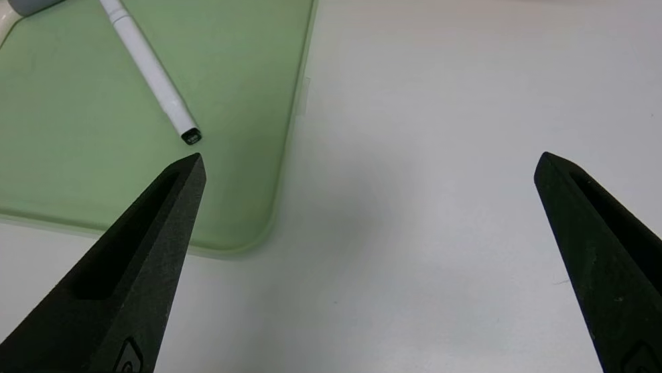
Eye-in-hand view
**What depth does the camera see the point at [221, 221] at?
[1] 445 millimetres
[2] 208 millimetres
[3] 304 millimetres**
3

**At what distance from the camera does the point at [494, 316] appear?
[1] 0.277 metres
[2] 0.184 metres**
1

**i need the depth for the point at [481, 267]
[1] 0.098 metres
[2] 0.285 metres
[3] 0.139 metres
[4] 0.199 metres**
2

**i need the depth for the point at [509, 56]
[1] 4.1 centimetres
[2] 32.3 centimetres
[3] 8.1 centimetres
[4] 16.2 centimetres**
2

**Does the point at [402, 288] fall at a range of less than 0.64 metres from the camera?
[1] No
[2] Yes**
2

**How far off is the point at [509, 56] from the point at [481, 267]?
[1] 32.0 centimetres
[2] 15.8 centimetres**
2

